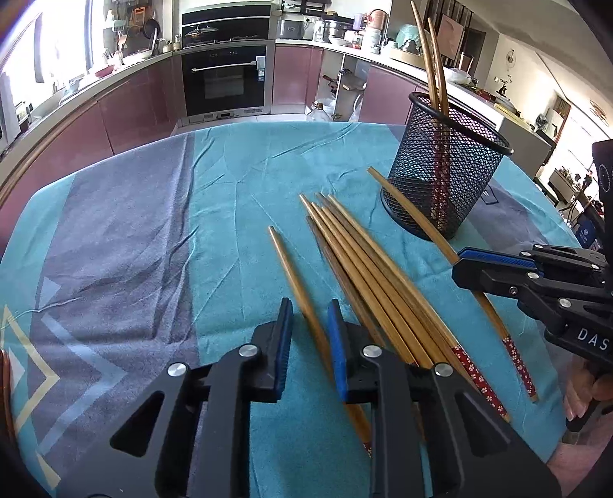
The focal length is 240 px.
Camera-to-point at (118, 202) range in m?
0.158 m.
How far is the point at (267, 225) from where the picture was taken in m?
0.161 m.
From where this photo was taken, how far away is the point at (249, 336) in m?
0.113 m.
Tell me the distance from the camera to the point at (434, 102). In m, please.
0.142 m.
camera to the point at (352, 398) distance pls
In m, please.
0.063 m.
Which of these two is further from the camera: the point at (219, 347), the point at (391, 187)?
The point at (391, 187).
